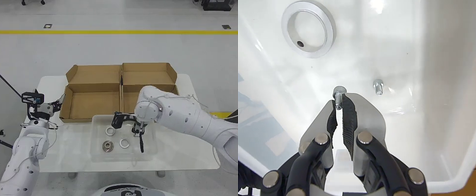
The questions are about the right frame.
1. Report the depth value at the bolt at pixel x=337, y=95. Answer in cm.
13.0
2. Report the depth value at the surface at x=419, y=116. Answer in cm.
19.5
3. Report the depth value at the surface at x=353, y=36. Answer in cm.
14.3
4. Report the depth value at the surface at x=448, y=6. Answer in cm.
9.5
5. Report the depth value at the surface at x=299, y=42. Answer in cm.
14.7
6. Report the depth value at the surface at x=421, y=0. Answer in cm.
11.9
